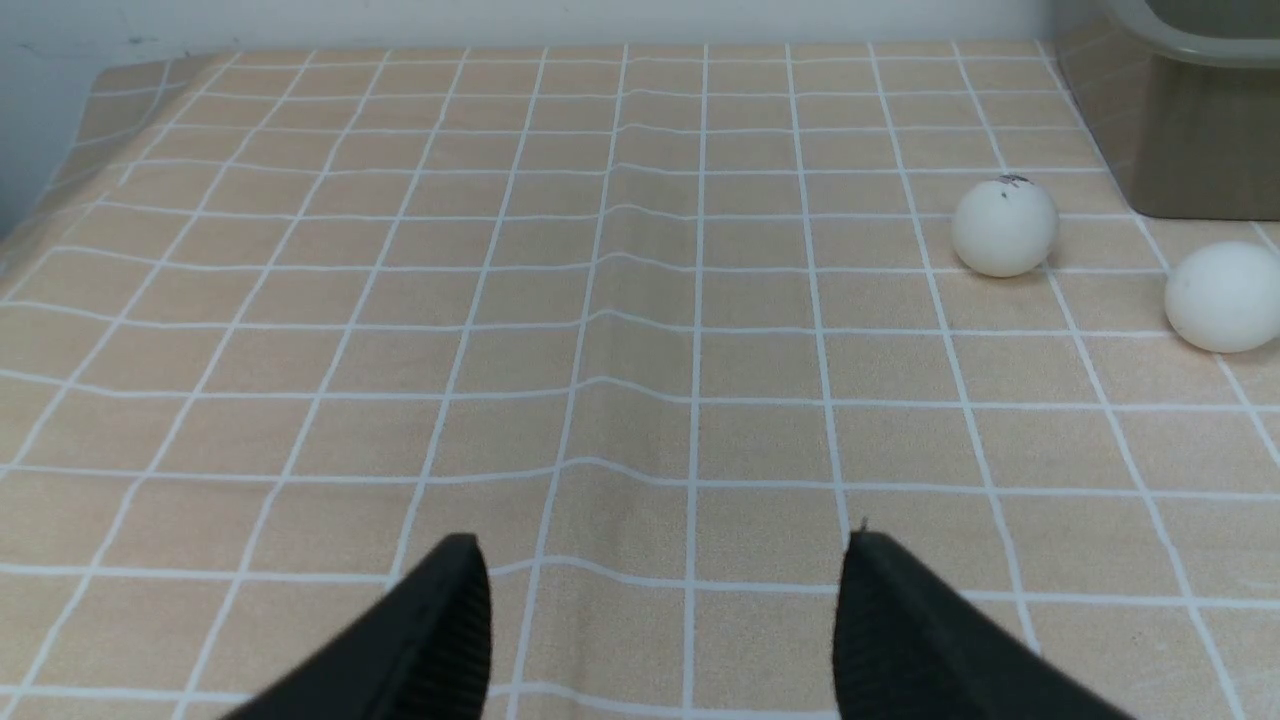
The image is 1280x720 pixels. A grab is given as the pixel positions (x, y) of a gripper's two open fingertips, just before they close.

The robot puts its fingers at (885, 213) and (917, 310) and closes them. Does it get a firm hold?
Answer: No

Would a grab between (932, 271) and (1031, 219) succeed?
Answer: Yes

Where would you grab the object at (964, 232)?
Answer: [[914, 254], [1082, 259]]

